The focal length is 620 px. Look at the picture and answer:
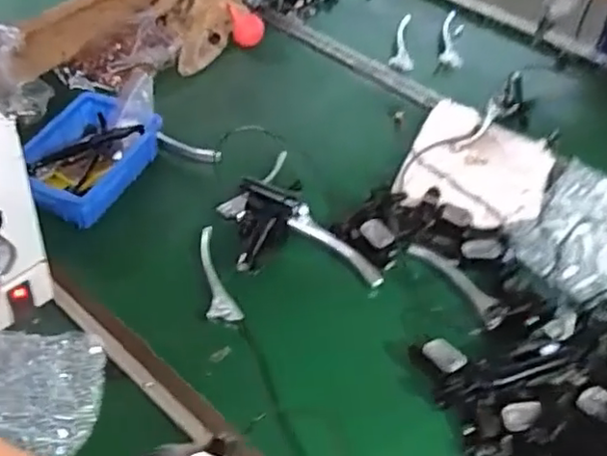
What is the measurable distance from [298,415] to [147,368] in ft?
0.57

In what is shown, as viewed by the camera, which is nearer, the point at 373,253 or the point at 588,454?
the point at 588,454

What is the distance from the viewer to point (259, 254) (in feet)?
2.57

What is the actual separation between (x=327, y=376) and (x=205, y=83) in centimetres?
55.4

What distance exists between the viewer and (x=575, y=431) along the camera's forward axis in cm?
67.6

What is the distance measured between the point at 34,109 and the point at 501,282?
68.5 cm

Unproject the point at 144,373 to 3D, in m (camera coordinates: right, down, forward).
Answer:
(-0.176, 0.161, 0.662)

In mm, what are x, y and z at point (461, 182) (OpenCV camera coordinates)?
(198, -52, 923)

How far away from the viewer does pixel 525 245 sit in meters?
0.86

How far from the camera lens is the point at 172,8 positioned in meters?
1.10

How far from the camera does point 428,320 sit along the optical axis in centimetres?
77.3

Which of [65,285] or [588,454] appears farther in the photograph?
[65,285]

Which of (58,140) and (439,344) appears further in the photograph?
(58,140)

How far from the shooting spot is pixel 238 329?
725mm

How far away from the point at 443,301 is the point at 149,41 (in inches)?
24.38

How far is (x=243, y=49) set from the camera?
42.90 inches

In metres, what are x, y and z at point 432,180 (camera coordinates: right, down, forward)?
(0.155, -0.054, 0.890)

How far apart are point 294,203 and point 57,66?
468 mm

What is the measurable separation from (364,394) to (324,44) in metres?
0.65

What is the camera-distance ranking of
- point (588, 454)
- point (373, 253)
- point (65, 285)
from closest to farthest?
point (588, 454), point (65, 285), point (373, 253)

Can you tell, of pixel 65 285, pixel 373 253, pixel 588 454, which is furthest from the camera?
pixel 373 253

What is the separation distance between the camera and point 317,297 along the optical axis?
30.38 inches

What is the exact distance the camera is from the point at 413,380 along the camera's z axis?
0.71 meters
